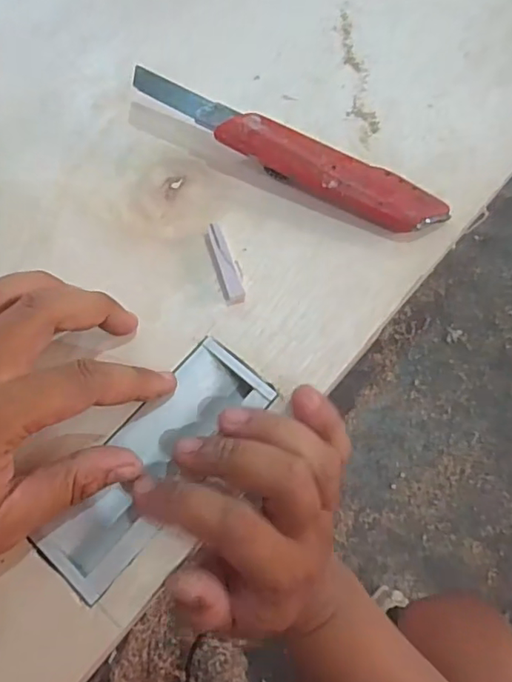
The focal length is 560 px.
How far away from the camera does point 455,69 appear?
0.363 metres

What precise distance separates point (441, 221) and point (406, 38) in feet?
0.488

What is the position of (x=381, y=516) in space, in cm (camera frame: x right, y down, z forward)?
(17.4, 24.5, 79.8)

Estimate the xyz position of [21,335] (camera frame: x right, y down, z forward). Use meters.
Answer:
(-0.100, -0.002, 0.232)

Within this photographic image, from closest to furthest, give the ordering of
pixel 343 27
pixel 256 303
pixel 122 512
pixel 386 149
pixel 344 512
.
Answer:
pixel 122 512 → pixel 256 303 → pixel 386 149 → pixel 343 27 → pixel 344 512

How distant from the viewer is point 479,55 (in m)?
0.369

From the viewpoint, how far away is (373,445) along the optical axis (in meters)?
0.837

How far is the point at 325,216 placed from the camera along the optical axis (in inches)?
12.52

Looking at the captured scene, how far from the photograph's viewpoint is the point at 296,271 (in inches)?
12.02

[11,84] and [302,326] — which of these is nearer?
[302,326]

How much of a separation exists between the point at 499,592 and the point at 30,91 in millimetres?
791

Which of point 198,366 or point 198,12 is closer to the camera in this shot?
point 198,366

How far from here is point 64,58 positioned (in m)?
0.367

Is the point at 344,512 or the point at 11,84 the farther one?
the point at 344,512

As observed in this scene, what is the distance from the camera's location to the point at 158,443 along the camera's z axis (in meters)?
0.274

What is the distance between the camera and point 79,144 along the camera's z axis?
336 millimetres

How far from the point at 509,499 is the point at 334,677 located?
57.9 centimetres

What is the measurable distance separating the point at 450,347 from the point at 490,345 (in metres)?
0.061

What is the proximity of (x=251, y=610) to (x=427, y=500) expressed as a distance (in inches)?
23.43

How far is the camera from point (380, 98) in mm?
352

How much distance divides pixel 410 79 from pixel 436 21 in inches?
2.24

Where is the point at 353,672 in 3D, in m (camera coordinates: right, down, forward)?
(0.055, 0.187, 0.323)

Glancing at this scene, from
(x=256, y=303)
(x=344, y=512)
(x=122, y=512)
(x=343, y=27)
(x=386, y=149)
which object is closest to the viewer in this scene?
(x=122, y=512)
